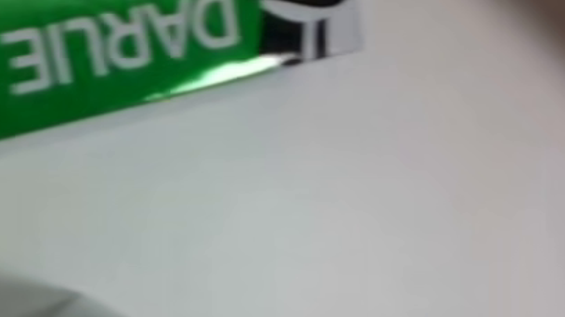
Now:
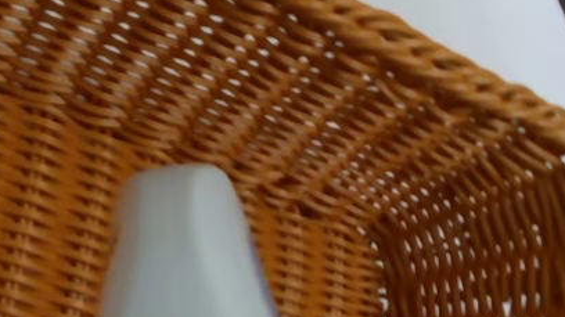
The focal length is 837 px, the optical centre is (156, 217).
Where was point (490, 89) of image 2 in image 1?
out of view
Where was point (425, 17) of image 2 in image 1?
out of view
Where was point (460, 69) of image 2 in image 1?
out of view
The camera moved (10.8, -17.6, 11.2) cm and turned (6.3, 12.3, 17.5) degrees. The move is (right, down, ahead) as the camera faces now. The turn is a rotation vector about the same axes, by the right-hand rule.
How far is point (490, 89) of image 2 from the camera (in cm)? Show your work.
Same point in image 1: out of view, so can't triangulate
Depth by eye ~ 30.2 cm
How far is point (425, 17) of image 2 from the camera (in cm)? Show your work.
Same point in image 1: out of view, so can't triangulate
Depth by eye ~ 43.7 cm
